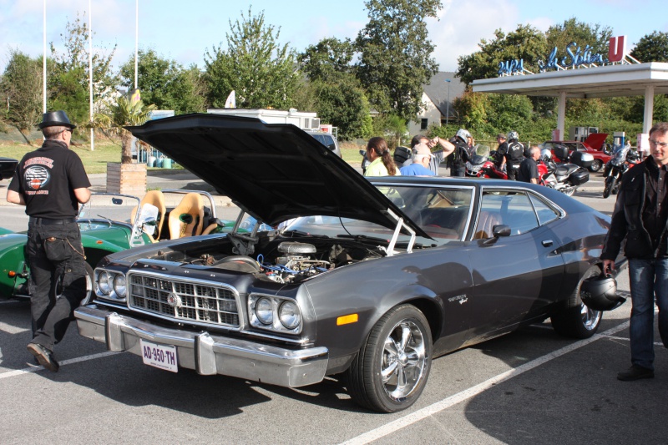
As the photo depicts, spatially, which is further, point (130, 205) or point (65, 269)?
point (130, 205)

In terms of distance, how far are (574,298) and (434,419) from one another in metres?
2.18

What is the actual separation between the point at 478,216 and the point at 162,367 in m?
2.58

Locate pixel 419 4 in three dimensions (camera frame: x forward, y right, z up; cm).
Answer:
(7275, 901, 2294)

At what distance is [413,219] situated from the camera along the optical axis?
538cm

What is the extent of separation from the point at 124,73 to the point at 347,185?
4499 cm

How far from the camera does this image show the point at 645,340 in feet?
16.5

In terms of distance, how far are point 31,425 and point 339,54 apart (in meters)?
72.7

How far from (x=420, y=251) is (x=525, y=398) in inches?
47.8

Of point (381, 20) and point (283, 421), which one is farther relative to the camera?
point (381, 20)

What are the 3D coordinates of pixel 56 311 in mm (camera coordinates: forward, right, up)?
(5078, -2040, -657)

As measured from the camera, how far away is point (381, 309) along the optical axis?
4098 millimetres

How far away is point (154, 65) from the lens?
40688 mm

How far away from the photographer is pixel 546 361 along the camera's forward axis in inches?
215

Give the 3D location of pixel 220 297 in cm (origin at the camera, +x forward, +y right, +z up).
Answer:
(406, -67, -44)

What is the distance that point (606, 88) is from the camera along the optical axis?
121ft

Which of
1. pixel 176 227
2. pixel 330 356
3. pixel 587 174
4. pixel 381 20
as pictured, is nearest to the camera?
pixel 330 356

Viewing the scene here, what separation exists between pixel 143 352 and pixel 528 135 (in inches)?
2095

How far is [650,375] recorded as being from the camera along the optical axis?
16.6 feet

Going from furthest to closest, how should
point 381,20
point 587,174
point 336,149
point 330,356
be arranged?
point 381,20, point 336,149, point 587,174, point 330,356

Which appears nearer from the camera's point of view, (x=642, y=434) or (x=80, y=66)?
(x=642, y=434)

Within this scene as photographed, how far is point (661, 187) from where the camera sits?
4840 mm

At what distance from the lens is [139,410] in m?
4.39
